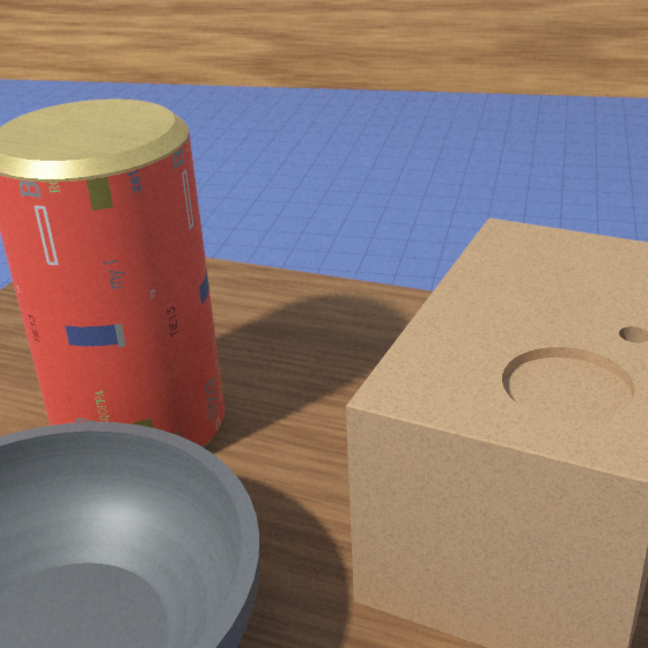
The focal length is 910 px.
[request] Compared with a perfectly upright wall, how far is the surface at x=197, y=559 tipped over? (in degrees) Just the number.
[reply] 53
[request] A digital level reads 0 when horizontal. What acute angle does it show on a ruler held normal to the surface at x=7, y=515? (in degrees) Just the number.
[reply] 43
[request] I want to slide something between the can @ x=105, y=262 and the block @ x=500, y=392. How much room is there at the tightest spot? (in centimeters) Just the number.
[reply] 7.9
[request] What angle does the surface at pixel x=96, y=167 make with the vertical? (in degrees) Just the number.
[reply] 45
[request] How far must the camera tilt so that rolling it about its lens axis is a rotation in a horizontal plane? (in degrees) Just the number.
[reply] 58
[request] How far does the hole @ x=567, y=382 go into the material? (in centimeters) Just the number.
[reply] 0.4
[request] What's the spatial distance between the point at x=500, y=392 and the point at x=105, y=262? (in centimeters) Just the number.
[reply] 12.8
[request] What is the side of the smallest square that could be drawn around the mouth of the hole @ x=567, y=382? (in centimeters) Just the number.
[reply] 3.4
